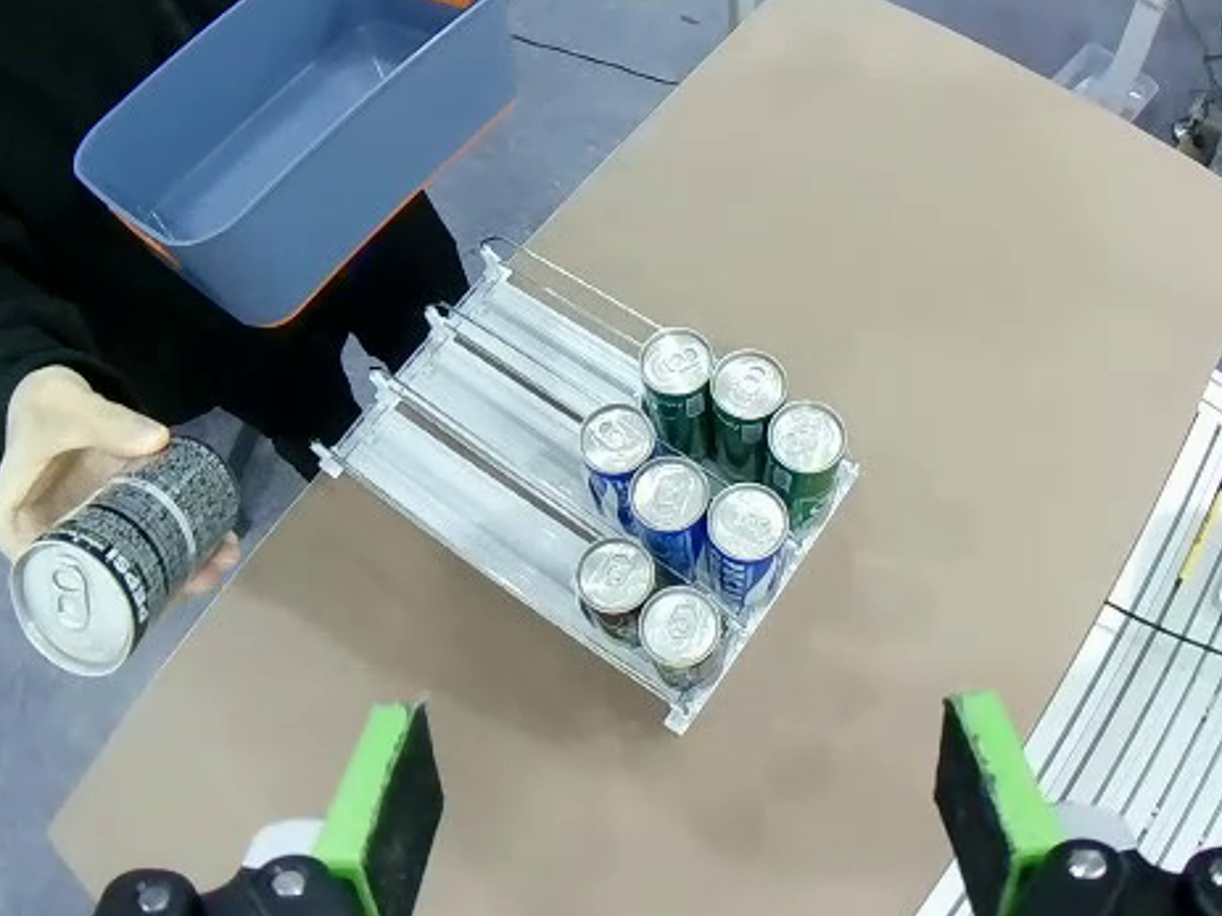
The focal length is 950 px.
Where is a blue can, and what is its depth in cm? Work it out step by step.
Position in the image: (748, 518)
Edges: (708, 547), (782, 547)
Span in pixels = 782 - 708 = 74 px
Real span ≈ 4.6 cm
Depth = focal length × real span / span in pixels = 950 × 4.6 / 74 = 59.1 cm
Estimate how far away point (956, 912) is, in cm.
72.0
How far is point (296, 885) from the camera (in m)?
0.10
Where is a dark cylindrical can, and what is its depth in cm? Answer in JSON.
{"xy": [676, 360], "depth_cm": 64.3}
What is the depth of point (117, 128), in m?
0.53
